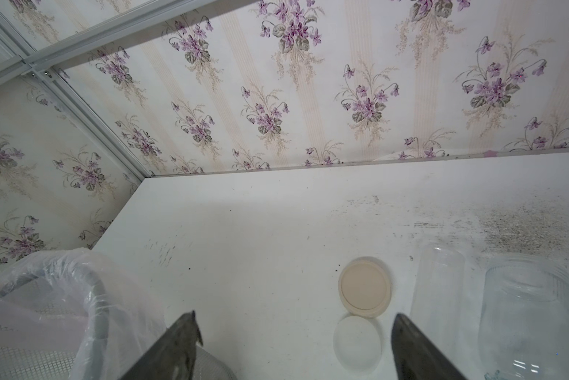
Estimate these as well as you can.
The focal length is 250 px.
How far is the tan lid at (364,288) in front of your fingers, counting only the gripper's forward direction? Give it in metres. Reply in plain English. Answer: Roughly 0.224 meters.
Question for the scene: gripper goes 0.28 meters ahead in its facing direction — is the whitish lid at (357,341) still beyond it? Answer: No
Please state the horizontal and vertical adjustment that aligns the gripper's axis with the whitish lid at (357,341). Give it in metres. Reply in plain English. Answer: Move 0.092 meters right and 0.257 meters down.
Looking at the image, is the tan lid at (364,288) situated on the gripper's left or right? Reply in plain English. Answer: Right, as far as I can tell.
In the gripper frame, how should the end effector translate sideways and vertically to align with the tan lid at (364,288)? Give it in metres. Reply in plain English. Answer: You'd move 0.114 meters right and 0.224 meters down.
